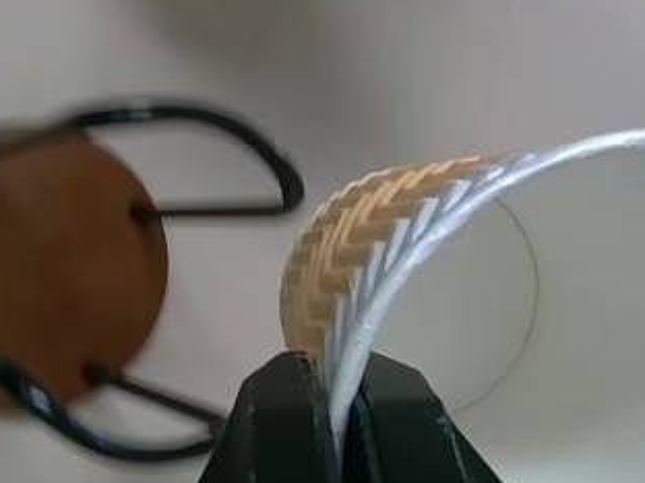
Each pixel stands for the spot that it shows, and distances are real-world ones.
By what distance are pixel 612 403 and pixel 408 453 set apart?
0.238ft

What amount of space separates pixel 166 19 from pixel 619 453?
0.259 m

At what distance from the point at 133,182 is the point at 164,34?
0.208 ft

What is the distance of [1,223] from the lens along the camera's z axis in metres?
0.283

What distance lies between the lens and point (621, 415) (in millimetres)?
131

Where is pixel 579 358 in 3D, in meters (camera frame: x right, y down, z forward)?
(0.042, 0.020, 0.140)

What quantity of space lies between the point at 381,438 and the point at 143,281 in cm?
25.5

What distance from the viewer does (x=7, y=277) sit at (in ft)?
0.931

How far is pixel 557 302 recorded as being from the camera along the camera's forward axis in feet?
0.475

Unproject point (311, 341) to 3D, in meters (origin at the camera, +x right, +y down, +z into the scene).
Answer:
(-0.001, 0.011, 0.091)

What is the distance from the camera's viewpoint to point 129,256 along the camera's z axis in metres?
0.312

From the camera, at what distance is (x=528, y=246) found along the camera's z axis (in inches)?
5.71

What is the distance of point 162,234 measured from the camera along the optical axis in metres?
0.322

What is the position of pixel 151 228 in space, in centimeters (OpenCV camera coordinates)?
(-6.8, -0.5, 31.9)

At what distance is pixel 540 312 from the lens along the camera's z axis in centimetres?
14.8

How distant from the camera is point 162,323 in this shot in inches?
12.75
